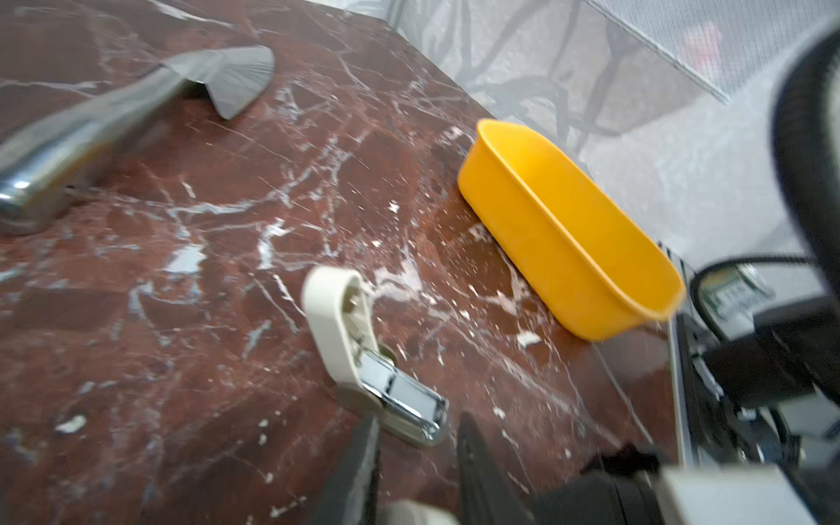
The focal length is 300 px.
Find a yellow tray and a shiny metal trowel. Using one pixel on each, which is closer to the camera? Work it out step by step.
Yellow tray: at (608, 283), depth ≈ 22.3 cm
Shiny metal trowel: at (100, 130), depth ≈ 15.5 cm
Depths: 15.5 < 22.3
Answer: shiny metal trowel
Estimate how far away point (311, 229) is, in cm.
21.3
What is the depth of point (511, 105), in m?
0.621
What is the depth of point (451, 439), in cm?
16.9
